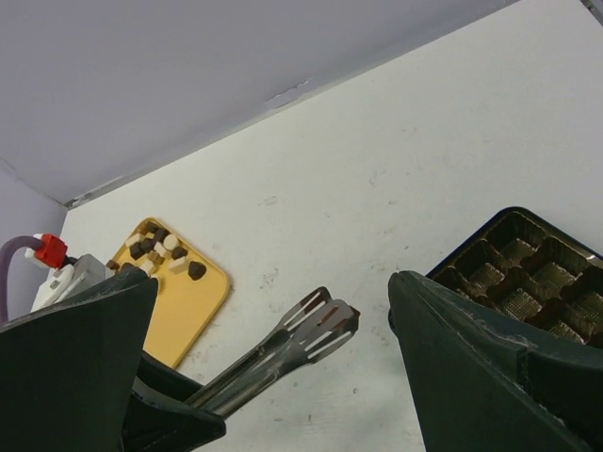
How far is the surface at 239,72 from where the picture was taken?
=> Maybe 75.8 centimetres.
Which has the larger distance to the camera, the surface at 511,395 or the surface at 224,167?
=> The surface at 224,167 is more distant.
How much distance lies between the surface at 224,167 and the surface at 430,330, point to point?
=> Around 71.1 centimetres, point to point.
Work out which of the surface at 430,330 and the surface at 270,160 is closer to the camera.
=> The surface at 430,330 is closer.
Give me the range from the camera to the surface at 351,77.
=> About 74.0 centimetres.
Say the depth of the surface at 102,242.
=> 86.4 centimetres or so.
What distance is there between the surface at 351,77 and the surface at 270,160?
=> I get 20.9 centimetres.
